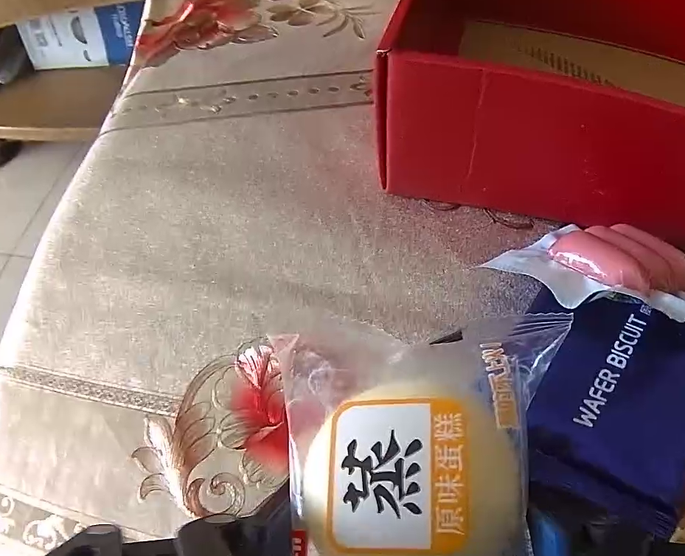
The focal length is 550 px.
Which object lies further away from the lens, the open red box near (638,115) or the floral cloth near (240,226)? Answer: floral cloth
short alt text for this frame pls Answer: Packaged snacks on a floral tablecloth
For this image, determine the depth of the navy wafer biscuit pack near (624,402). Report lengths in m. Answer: 0.146
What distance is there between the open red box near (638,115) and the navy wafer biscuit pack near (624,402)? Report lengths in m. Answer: 0.094
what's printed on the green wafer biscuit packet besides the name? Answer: The wafer biscuit packet is navy blue, not green, and the rest of its print is too small to read reliably.
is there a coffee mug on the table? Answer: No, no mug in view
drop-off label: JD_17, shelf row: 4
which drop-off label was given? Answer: The drop-off label is JD_17.
